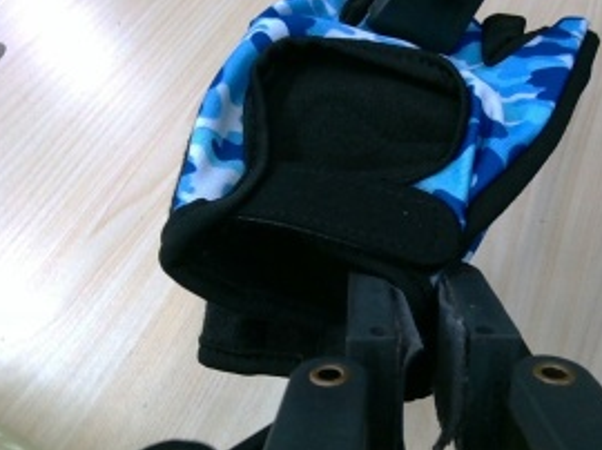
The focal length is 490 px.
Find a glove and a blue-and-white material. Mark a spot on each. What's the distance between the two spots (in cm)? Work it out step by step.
Glove: pixel (371, 143), depth ≈ 9.8 cm
Blue-and-white material: pixel (516, 87), depth ≈ 9.9 cm
Offset across the image ≈ 3.2 cm
Depth offset = 9.9 - 9.8 = 0.1 cm
Distance = √(offset across the image² + depth offset²) = √(3.2² + 0.1²) = 3.2 cm
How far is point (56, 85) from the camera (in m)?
0.35
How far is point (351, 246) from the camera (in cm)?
8.4
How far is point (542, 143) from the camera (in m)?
0.09
